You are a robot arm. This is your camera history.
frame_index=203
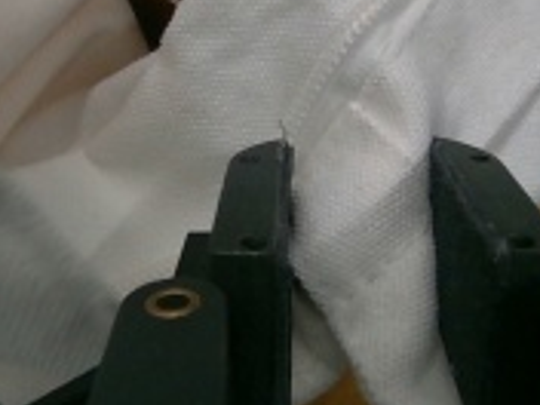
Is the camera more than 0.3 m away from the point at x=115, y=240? no
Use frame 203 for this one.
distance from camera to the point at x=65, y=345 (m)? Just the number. 0.109
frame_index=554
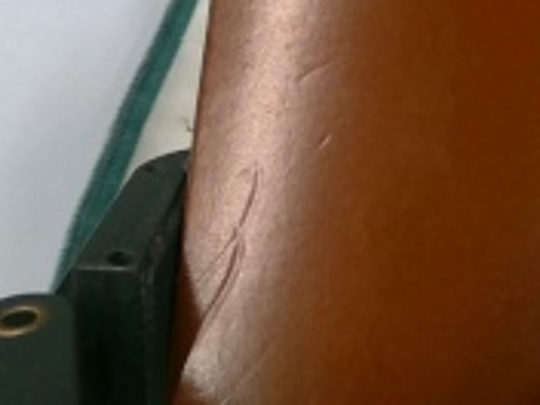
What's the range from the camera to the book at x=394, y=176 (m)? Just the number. 0.082
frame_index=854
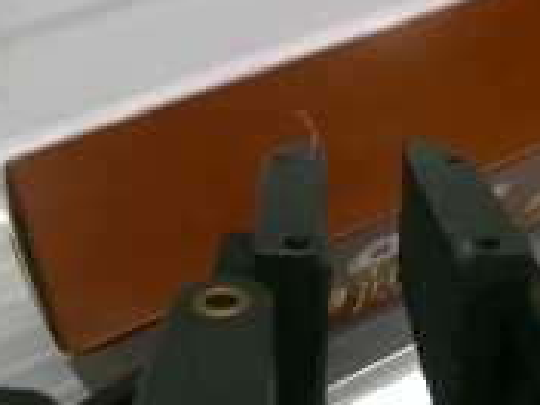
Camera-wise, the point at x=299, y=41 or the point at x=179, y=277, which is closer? point at x=179, y=277
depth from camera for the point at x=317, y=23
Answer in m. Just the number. 0.249
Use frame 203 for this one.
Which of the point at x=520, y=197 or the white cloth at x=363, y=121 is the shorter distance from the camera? point at x=520, y=197
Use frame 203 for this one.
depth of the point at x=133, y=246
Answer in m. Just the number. 0.117
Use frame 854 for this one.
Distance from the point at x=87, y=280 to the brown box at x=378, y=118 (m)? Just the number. 0.070
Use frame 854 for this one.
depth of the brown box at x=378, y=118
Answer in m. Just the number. 0.147
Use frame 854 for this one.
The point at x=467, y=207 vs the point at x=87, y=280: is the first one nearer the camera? yes
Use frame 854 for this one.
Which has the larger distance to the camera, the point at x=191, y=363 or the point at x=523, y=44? point at x=523, y=44
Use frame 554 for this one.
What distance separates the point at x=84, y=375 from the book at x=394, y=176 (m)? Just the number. 0.042
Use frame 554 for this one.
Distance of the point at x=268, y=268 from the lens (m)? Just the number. 0.080
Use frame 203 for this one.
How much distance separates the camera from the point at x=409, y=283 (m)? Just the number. 0.097
